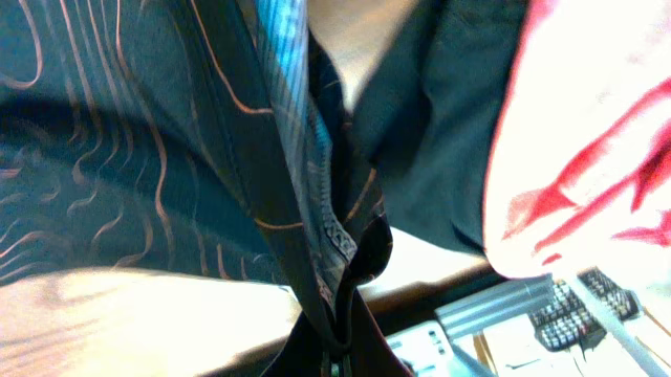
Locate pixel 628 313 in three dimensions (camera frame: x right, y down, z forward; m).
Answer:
(1.298, 0.556, 1.477)

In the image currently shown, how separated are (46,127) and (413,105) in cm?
20.3

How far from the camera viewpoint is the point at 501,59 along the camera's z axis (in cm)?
18.5

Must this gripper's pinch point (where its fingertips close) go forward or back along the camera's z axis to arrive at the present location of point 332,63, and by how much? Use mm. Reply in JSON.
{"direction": "forward", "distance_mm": 88}

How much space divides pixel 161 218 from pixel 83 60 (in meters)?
0.100

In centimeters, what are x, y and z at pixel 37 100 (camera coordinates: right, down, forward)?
(-15.4, -4.6, 17.6)

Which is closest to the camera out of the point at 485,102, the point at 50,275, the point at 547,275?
the point at 485,102

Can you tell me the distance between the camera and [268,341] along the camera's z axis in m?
0.316

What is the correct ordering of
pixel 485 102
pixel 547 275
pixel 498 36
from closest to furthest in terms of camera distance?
pixel 498 36, pixel 485 102, pixel 547 275

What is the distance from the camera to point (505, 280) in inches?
11.39

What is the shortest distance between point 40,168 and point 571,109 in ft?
1.028

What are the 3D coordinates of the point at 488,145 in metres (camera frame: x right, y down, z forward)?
(0.098, -0.027, 0.214)

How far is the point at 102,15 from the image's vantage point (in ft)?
0.514

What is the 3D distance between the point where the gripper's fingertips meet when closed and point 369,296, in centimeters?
21.6

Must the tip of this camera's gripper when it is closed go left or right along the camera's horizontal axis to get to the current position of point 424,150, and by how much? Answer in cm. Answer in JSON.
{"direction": "right", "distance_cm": 5.7}

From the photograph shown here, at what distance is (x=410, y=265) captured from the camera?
0.282 meters

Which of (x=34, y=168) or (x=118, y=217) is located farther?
(x=118, y=217)

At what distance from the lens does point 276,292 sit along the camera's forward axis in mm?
277

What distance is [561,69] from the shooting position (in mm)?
184

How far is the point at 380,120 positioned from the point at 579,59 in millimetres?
111

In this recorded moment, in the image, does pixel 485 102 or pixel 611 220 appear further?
pixel 611 220

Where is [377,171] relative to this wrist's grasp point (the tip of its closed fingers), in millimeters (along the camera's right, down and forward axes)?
(29, -45, 119)

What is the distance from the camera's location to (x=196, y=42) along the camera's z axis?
0.530ft

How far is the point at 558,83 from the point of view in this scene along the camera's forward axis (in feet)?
0.618

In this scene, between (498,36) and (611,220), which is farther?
(611,220)

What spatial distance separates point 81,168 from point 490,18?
0.791 ft

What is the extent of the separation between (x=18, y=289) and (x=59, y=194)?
10.2 cm
